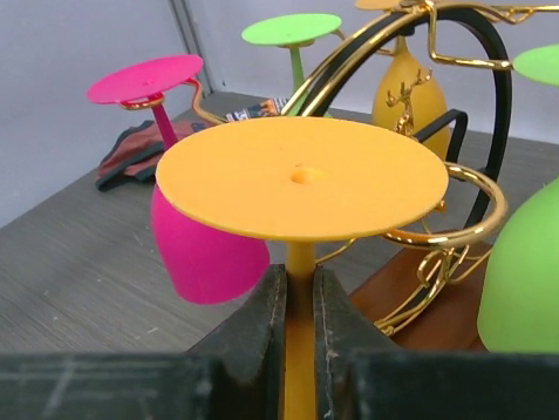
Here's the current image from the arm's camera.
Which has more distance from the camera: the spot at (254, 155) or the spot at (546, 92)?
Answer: The spot at (546, 92)
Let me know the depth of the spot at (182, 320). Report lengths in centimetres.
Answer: ~49.6 cm
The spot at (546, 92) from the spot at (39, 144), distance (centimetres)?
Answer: ~81.1 cm
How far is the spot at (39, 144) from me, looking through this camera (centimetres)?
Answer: ~82.3 cm
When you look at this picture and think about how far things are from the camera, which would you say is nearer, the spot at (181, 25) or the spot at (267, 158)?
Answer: The spot at (267, 158)
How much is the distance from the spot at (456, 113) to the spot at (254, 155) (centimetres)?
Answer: ~25.3 cm
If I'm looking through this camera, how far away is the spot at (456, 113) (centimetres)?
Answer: ~33.1 cm
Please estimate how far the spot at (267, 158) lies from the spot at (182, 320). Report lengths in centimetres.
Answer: ~40.8 cm
